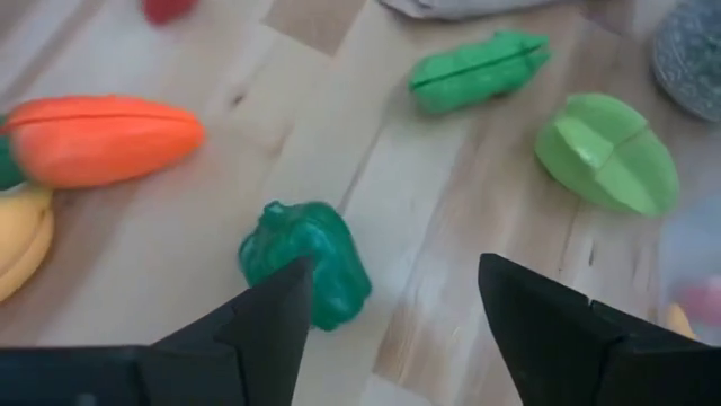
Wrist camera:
How much distance lies between the surface at (509,337) and the surface at (380,201), point to point?
=> approx. 11.6 centimeters
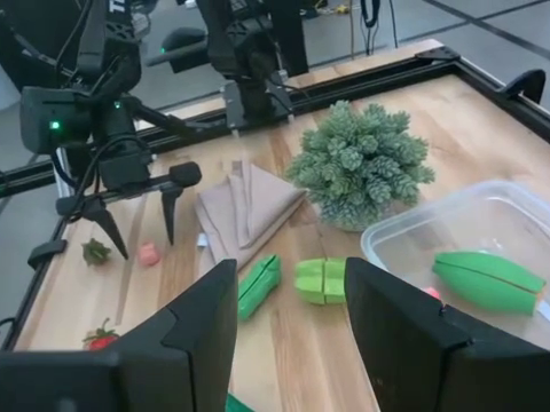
How much distance lies between the surface at (270,116) and the surface at (452,82), point to point?
=> approx. 32.7 centimeters
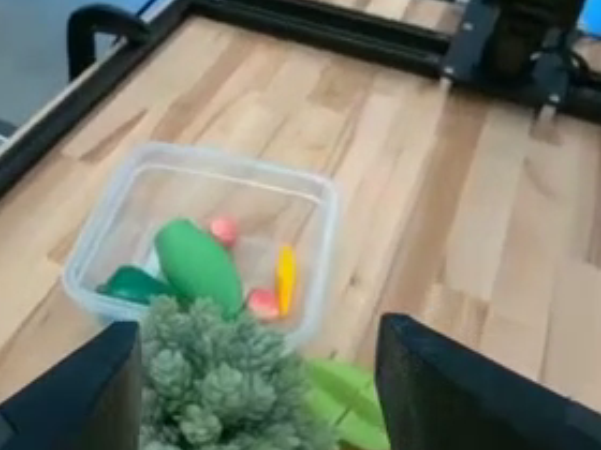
How much distance lies between the surface at (411,380) and the surface at (529,9), point to point?
=> approx. 70.4 centimeters
